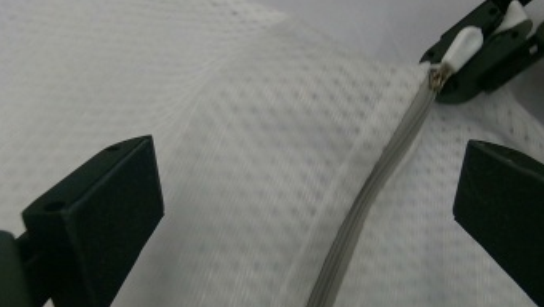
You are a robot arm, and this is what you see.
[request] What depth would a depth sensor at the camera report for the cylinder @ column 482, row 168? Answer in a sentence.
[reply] I'd need a view that shows the cylinder, and this one doesn't.
